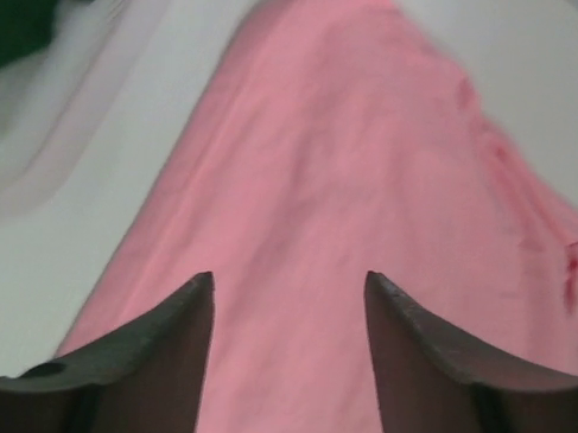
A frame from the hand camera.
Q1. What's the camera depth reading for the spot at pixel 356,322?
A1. 336 mm.

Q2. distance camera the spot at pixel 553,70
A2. 431 mm.

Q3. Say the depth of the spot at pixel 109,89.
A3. 276 mm.

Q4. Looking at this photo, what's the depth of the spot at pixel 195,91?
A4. 296 mm.

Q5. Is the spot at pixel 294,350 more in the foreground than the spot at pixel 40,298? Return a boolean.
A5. False

